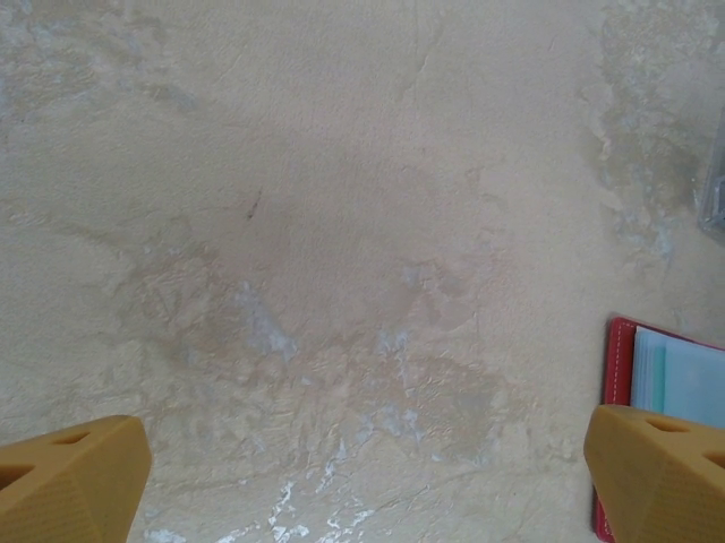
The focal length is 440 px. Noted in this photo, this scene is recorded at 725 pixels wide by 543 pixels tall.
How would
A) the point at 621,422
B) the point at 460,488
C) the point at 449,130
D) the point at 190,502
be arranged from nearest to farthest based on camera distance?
the point at 621,422
the point at 190,502
the point at 460,488
the point at 449,130

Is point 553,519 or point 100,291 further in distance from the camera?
point 553,519

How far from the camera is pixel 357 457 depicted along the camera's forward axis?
176 millimetres

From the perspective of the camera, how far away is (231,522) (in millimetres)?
158

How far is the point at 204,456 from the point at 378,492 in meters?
0.07

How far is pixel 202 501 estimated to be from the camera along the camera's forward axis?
15.7 centimetres

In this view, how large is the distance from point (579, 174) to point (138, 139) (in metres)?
0.22

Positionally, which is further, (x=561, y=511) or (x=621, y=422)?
(x=561, y=511)

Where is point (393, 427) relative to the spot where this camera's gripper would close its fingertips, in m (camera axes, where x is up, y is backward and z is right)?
(-0.031, -0.089, 0.014)

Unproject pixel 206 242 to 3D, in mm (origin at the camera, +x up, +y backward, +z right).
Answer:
(10, -172, -59)

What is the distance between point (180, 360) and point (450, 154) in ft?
0.49

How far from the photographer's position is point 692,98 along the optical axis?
277mm

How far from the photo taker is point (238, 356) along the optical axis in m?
0.17

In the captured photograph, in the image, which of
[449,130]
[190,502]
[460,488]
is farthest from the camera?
[449,130]

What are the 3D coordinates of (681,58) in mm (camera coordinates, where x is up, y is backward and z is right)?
(135, -280, 207)

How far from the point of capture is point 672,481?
0.07 meters

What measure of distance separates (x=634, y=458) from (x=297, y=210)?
14.3 centimetres

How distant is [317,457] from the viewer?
0.17 meters

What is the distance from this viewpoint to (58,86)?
165mm

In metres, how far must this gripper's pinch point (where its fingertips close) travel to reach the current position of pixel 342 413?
0.09

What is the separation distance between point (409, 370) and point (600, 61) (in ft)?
0.71

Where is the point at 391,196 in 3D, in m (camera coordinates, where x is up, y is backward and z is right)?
(0.033, -0.200, 0.015)

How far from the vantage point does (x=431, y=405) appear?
189mm

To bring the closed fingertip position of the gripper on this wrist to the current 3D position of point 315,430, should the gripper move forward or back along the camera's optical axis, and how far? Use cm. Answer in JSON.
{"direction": "forward", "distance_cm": 7.9}

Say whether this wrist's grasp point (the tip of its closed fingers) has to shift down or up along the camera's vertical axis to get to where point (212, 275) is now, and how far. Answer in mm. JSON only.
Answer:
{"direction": "up", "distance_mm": 32}

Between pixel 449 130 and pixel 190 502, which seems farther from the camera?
pixel 449 130

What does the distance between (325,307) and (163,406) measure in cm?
7.0
